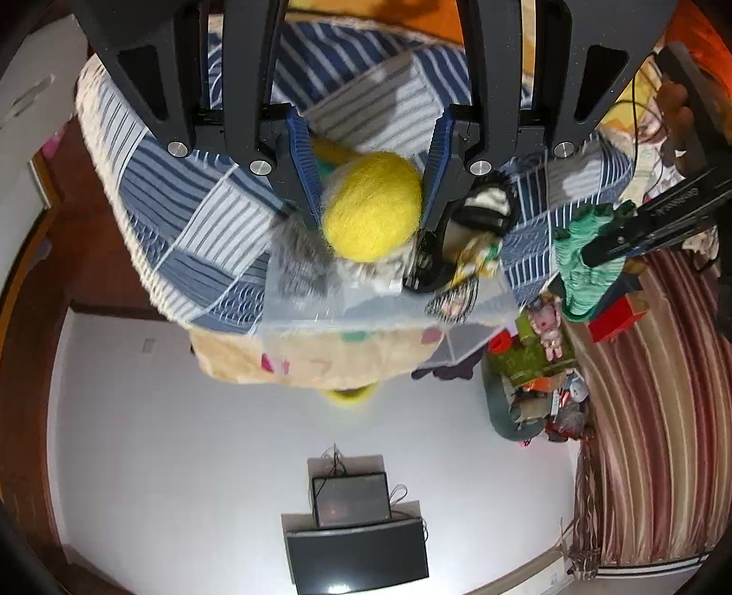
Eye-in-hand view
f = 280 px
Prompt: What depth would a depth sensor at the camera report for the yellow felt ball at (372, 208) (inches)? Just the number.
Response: 4.1

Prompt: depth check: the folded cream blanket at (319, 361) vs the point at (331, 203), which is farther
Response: folded cream blanket at (319, 361)

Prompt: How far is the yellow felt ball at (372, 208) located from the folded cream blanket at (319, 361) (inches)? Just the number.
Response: 26.8

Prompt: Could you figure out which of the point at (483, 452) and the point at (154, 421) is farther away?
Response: point at (483, 452)

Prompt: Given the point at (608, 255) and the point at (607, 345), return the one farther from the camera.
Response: point at (607, 345)

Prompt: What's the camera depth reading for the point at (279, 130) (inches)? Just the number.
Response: 2.6

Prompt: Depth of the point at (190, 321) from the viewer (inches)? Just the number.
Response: 12.1

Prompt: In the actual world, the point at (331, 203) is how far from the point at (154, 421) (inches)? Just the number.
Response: 69.4

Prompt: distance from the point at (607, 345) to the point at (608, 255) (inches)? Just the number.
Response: 70.6

